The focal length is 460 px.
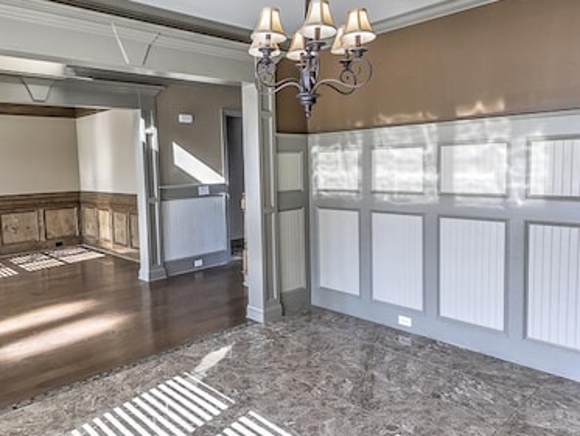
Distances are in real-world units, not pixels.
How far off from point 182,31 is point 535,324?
3.23 m

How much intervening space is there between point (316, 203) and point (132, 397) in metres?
2.36

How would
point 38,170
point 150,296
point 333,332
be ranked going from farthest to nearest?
point 38,170 → point 150,296 → point 333,332

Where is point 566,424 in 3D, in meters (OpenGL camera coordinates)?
(1.49, -1.11, -2.66)

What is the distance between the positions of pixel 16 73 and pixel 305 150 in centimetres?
350

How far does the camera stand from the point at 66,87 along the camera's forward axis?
17.8ft

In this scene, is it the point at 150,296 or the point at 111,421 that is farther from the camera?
the point at 150,296

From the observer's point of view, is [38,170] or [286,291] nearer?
[286,291]

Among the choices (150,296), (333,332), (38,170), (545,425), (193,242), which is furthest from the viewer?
(38,170)

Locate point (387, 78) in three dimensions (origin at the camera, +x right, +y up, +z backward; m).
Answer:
(0.81, 1.17, -3.88)

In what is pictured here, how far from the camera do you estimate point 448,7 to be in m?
3.40

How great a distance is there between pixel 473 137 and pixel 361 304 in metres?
1.73

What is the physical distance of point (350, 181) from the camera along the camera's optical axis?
4184 millimetres

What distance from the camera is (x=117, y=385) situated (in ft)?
10.1

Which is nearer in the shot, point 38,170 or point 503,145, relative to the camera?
point 503,145

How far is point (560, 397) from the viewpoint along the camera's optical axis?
294 cm

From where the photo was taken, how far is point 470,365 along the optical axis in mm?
3375

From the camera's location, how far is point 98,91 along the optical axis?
5548 mm

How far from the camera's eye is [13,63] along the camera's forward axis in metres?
4.61

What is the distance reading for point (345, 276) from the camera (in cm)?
433

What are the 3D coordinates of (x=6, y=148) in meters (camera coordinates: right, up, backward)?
(-4.66, 1.14, -7.21)

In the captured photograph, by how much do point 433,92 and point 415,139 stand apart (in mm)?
377

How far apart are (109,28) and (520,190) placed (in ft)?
9.76
